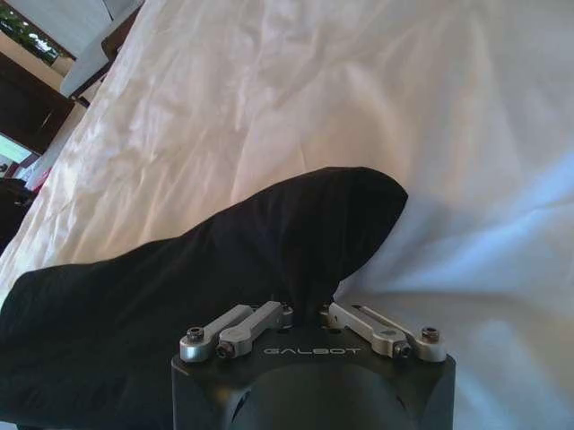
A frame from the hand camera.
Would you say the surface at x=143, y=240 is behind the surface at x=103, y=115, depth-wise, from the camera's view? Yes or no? No.
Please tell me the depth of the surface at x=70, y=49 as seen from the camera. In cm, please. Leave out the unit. 394.6
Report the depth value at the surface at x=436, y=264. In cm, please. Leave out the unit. 19.4
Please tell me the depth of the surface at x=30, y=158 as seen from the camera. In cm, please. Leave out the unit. 428.4
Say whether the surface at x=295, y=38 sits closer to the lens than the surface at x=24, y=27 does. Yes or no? Yes.
